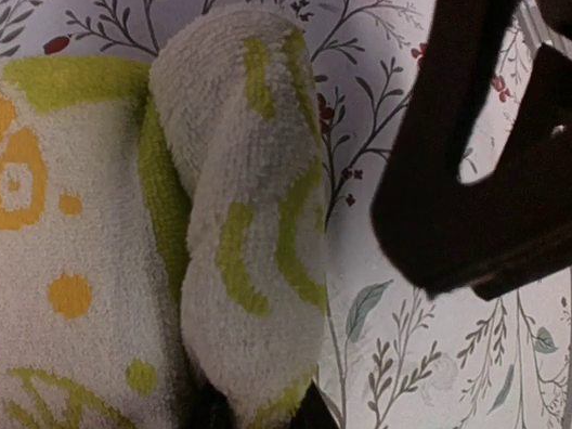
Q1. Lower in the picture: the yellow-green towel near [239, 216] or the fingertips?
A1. the fingertips

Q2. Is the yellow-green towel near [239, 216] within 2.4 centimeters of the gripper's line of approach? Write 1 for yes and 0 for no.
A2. 0

